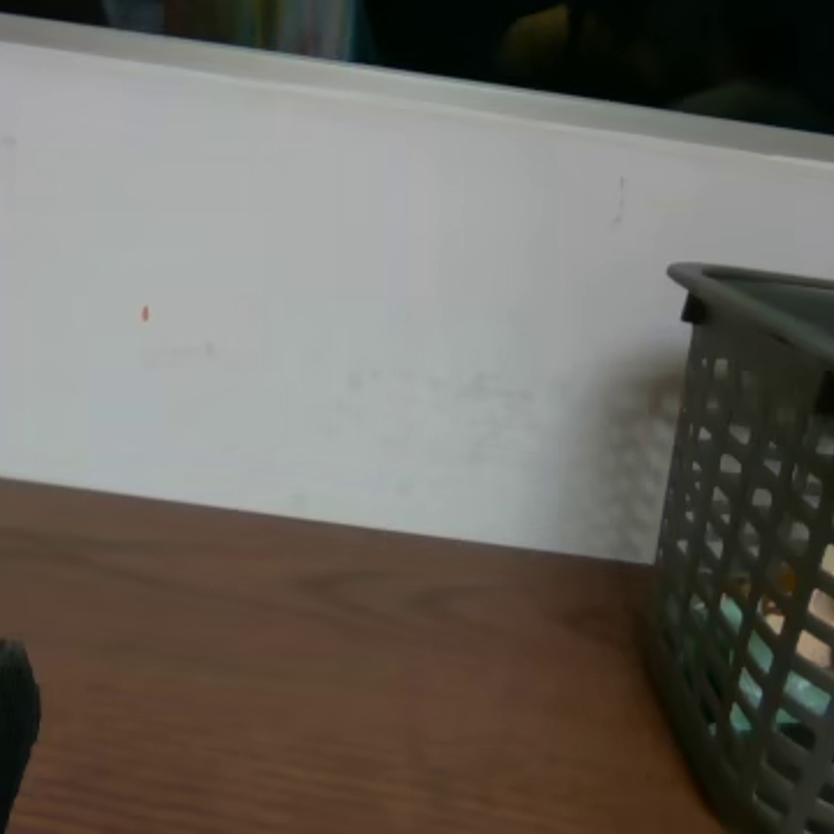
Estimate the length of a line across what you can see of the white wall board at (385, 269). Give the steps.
Actual size ≈ 35.5 cm
Edge pixels: (351, 521), (409, 99)
Size in the image = √((409 - 351)² + (521 - 99)²) = 426 px
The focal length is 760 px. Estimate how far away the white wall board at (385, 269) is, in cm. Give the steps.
Depth = focal length · actual size / size in the image = 760 · 35.5 / 426 = 63.3 cm
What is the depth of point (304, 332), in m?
0.62
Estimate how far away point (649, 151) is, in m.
0.57
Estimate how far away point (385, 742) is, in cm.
44.0
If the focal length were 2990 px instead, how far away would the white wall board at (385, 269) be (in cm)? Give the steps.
Depth = focal length · actual size / size in the image = 2990 · 35.5 / 426 = 249.2 cm
